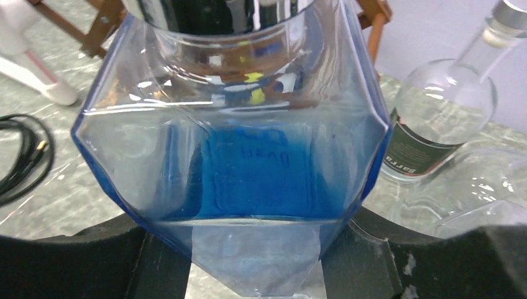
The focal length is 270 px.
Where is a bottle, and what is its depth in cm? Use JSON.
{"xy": [447, 96], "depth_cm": 26.4}
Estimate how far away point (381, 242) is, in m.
0.061
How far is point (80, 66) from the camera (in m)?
0.497
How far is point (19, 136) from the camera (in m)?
0.420
